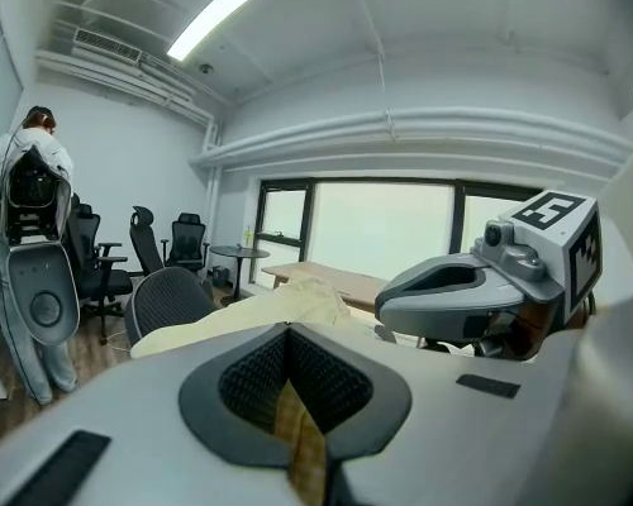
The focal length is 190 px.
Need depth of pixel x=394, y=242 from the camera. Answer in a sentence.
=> It's about 2.25m away.
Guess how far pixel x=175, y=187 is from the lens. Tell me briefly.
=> Roughly 2.65m.
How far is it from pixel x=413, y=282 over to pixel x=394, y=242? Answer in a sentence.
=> It comes to 2.26m.
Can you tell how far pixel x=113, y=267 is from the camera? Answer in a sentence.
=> It's 1.98m away.
